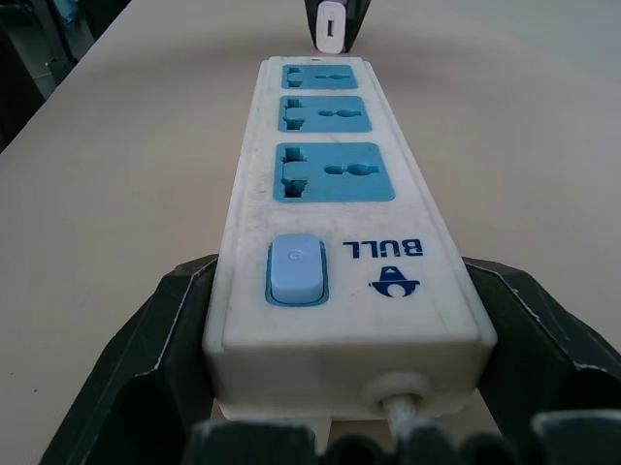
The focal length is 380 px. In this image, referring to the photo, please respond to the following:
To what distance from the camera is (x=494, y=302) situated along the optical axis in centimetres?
7.2

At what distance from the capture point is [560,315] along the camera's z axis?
0.063 m

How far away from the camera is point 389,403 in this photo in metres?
0.072

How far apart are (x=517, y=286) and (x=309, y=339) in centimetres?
3.9

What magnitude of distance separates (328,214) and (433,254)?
1.01 inches

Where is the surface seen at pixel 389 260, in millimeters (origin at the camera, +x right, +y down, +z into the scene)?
(17, 6, 80)

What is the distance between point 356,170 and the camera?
0.366ft

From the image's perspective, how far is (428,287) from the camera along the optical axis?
0.243 feet

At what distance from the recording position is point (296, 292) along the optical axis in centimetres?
7.1

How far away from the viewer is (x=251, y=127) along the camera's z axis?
0.130 meters

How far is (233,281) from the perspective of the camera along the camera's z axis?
7.6cm

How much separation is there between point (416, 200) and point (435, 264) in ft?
0.076

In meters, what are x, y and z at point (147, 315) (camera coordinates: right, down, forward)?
(-0.026, 0.014, 0.063)

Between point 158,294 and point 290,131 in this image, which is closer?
point 158,294

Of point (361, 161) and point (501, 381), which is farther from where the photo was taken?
point (361, 161)

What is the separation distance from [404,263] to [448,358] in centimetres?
2.0

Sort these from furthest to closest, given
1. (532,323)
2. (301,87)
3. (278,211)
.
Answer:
(301,87)
(278,211)
(532,323)

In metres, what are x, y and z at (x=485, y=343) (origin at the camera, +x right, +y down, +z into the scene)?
(0.032, 0.020, 0.067)

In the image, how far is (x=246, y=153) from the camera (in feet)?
0.381

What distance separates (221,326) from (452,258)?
0.048m

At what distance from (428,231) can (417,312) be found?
2.3 centimetres

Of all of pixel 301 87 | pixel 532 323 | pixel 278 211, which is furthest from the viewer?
pixel 301 87

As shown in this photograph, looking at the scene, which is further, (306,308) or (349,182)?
(349,182)
